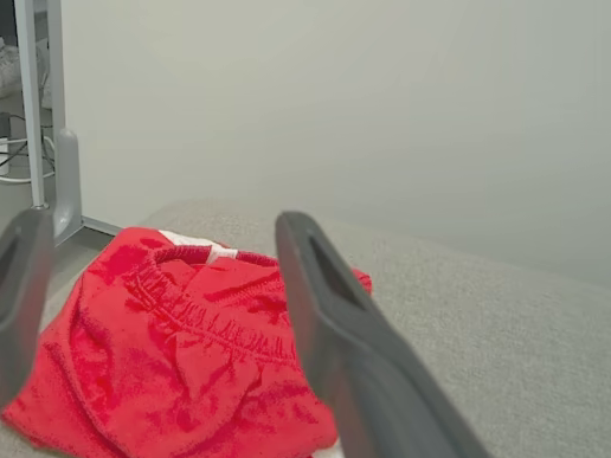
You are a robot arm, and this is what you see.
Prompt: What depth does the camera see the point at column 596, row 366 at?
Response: roughly 40.8 centimetres

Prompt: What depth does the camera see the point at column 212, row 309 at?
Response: roughly 33.5 centimetres

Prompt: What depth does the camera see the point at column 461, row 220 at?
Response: roughly 81.5 centimetres

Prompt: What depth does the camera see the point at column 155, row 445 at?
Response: roughly 27.8 centimetres

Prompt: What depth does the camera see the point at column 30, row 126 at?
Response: roughly 106.5 centimetres

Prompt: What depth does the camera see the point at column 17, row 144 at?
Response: roughly 138.5 centimetres

